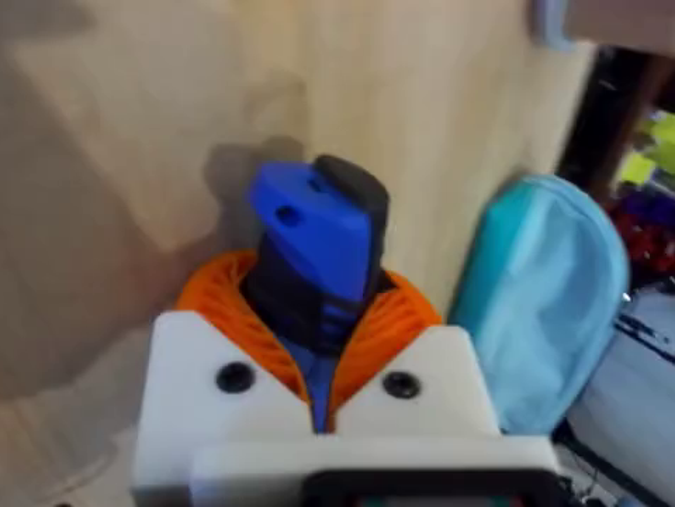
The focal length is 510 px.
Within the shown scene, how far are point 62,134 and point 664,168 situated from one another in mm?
1341

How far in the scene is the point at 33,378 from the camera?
0.146 m

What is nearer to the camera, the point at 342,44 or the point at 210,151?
the point at 210,151

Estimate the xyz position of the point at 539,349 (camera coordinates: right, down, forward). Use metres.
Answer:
(0.148, 0.071, 0.388)

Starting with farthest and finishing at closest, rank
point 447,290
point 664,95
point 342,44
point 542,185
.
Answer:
point 664,95
point 447,290
point 542,185
point 342,44

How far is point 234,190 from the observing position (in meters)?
0.171

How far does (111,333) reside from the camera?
160 mm

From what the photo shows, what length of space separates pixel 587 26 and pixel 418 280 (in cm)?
16.6

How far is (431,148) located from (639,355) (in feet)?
10.728

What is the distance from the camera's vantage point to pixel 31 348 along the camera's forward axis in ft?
0.462

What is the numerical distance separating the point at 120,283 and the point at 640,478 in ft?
12.582

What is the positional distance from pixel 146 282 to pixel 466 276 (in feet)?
0.903

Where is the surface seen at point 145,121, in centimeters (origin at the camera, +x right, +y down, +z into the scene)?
(-5.1, -3.5, 13.4)

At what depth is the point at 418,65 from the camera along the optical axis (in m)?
0.217

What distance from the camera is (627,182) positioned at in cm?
119.4

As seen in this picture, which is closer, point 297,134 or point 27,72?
point 27,72

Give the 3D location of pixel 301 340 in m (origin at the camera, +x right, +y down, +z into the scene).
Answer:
(-0.012, 0.027, 0.163)

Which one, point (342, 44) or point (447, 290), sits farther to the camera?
point (447, 290)

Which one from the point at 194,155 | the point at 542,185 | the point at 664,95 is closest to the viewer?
the point at 194,155

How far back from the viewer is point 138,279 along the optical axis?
0.519 feet

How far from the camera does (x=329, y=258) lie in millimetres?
154

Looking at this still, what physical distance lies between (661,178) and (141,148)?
135.9 centimetres

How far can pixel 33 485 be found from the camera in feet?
0.548
